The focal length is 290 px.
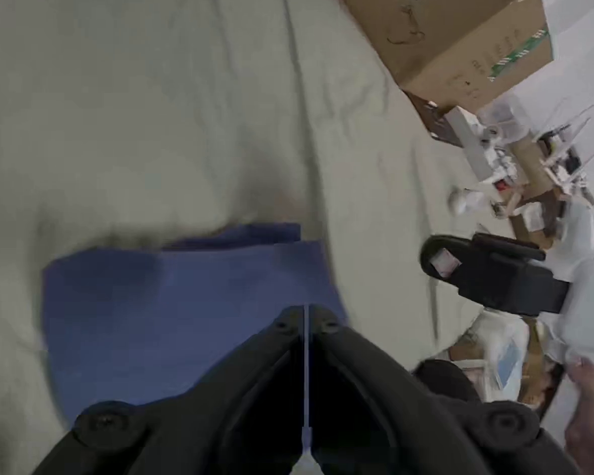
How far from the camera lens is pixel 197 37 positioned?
302 millimetres

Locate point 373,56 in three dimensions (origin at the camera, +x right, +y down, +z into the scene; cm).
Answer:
(20.6, -48.2, 64.3)

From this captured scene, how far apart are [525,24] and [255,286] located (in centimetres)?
90.4

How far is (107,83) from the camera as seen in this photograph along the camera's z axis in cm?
21.6

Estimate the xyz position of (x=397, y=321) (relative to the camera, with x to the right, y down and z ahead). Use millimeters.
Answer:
(129, 113, 353)

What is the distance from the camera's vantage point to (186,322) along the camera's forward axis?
0.659ft

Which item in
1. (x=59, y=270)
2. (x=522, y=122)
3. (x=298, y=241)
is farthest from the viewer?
(x=522, y=122)

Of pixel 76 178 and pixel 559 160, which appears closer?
pixel 76 178

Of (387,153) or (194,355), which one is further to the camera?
(387,153)

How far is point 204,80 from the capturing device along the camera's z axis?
28.9cm

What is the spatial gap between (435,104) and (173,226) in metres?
0.906

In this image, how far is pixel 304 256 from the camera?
0.274 metres

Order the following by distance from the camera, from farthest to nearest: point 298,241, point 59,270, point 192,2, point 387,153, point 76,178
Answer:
point 387,153, point 192,2, point 298,241, point 76,178, point 59,270

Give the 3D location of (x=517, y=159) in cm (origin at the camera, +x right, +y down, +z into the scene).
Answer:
(122.2, -38.1, 122.9)

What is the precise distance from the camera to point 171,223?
0.227 m

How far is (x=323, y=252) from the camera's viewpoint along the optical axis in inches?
12.39

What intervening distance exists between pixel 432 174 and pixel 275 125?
1.309 ft

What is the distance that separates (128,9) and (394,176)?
48.4 centimetres

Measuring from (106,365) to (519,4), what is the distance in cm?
94.6

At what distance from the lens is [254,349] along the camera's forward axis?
0.084m

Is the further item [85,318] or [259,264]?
[259,264]

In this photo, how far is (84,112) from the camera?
0.197 m

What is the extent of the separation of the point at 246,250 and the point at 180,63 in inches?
9.24
